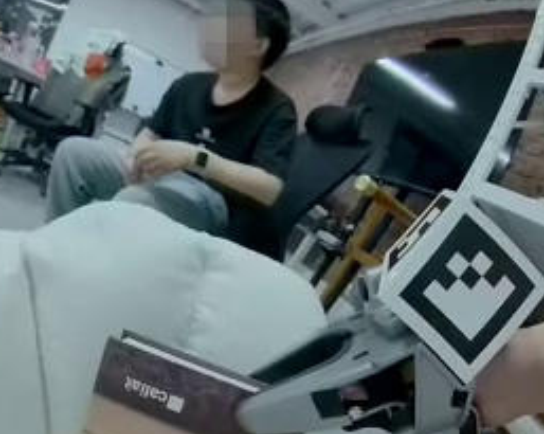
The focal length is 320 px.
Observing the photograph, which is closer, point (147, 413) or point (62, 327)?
point (147, 413)

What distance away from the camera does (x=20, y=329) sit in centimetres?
24.5

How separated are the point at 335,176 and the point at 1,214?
1.582 m

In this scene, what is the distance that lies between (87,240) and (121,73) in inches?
89.16

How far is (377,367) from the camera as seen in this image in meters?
0.165

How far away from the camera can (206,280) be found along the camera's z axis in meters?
0.391

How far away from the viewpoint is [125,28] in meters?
4.367

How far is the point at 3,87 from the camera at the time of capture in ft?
7.132

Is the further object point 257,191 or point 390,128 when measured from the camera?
point 390,128

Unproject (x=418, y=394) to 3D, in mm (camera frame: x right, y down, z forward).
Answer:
(85, 91, 163)

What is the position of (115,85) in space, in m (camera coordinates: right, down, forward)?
(-1.038, -0.981, 2.113)

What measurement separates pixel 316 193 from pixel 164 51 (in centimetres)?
461.8

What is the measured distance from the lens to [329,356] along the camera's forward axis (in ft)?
0.825

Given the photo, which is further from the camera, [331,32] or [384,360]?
[331,32]

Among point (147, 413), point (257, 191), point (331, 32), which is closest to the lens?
point (147, 413)

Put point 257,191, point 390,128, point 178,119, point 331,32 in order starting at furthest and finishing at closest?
1. point 331,32
2. point 390,128
3. point 178,119
4. point 257,191

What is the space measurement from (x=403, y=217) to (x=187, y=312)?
534 millimetres

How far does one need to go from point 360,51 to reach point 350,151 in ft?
8.116

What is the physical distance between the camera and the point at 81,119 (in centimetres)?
195.0

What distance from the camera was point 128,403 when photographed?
0.625 ft

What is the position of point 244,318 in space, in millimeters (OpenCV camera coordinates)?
(-30, 122, 380)

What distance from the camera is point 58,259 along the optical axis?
0.300 meters

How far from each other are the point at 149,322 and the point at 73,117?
7.134 ft
